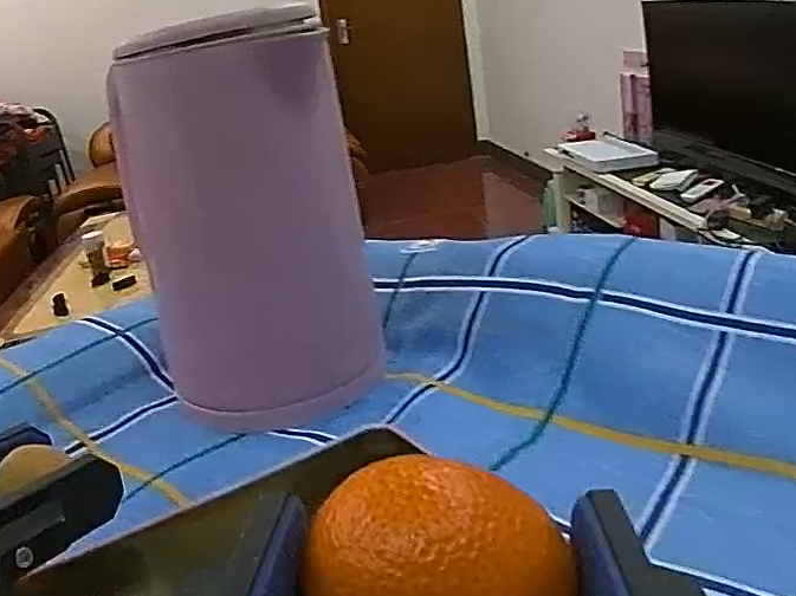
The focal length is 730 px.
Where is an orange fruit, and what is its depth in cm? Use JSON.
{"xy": [434, 571], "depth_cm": 9.8}
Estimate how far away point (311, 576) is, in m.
0.105
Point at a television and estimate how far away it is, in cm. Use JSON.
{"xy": [730, 64], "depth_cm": 174.7}
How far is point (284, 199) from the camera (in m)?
0.369
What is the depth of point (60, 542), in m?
0.148
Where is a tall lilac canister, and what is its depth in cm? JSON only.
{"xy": [224, 112], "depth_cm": 34.2}
